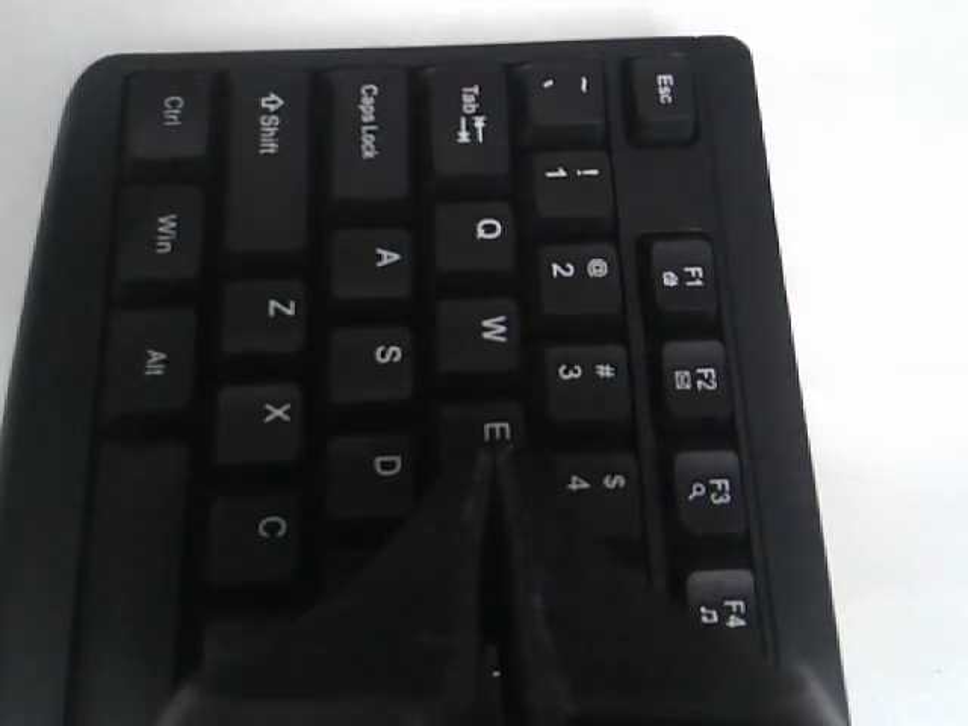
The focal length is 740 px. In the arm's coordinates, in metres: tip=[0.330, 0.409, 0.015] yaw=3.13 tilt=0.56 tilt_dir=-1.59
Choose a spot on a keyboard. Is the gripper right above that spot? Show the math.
Keyboard: at (327, 271)
Spot straight below the gripper: (490, 538)
Gap right in the picture ≈ -0.032 m
Gap up in the picture ≈ 0.048 m
Picture right, in the arm's axes = (cos(yaw), sin(yaw)) = (cos(3.13), sin(3.13)) = (-1.000, 0.012)
Picture up, in the arm's axes = (-sin(yaw), cos(yaw)) = (-0.012, -1.000)
Move = gap right · picture right + gap up · picture up = -0.032 · (-1.000, 0.012) + 0.048 · (-0.012, -1.000) = (0.031, -0.048) m
Goal = tip + move = (0.330, 0.409) + (0.031, -0.048) = (0.361, 0.361) m
Distance to move = √(0.031² + (-0.048)²) = 0.057 m
Lined up (within 0.02 m)? 0.057 ≥ 0.02, so no
